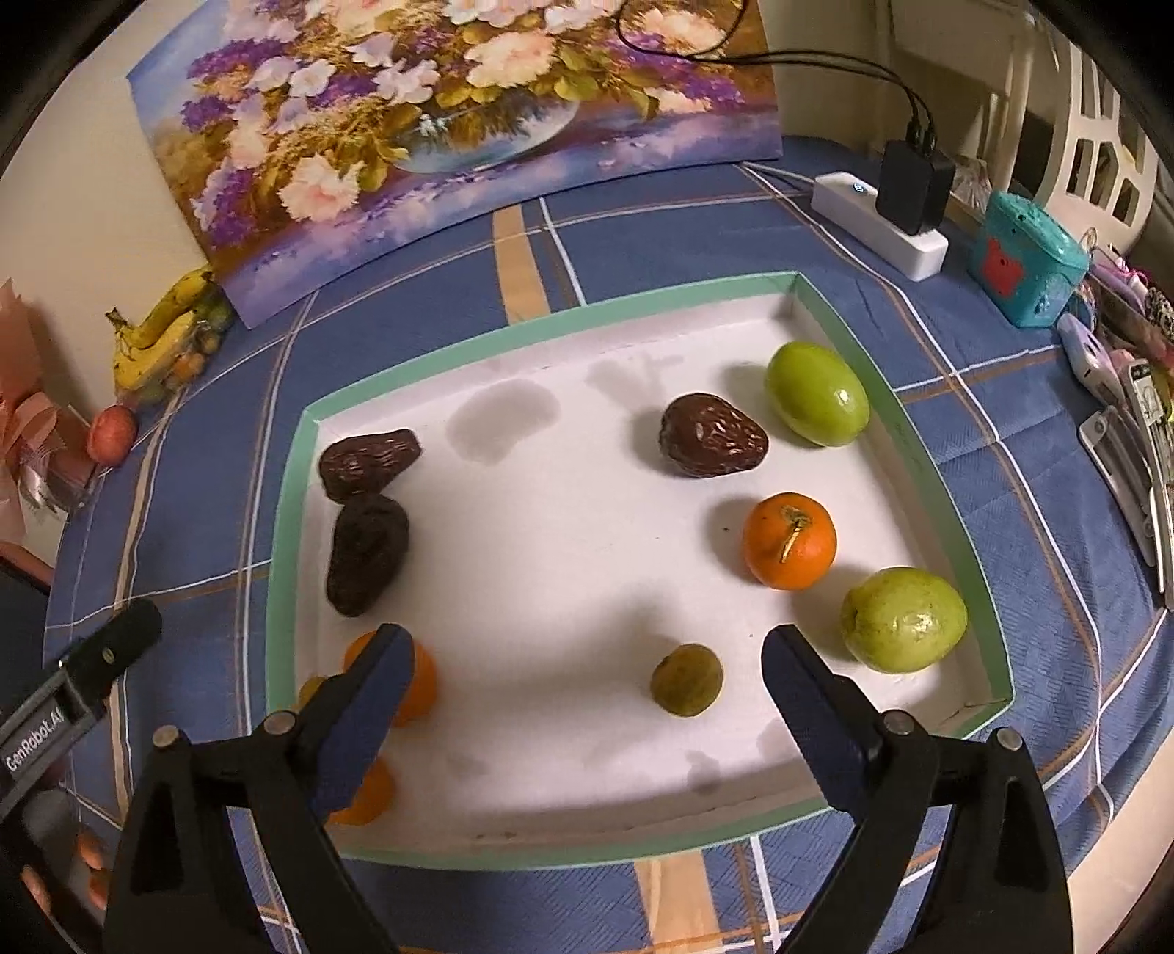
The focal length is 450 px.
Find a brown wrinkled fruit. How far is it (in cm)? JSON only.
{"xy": [711, 435], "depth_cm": 16.7}
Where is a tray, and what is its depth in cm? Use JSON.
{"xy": [282, 514], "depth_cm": 19.4}
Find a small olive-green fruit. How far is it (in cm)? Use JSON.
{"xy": [685, 679], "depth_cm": 13.8}
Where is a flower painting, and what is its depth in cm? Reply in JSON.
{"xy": [455, 125], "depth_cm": 27.3}
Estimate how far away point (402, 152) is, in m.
0.280
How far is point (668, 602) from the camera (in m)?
0.170
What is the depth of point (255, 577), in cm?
21.6
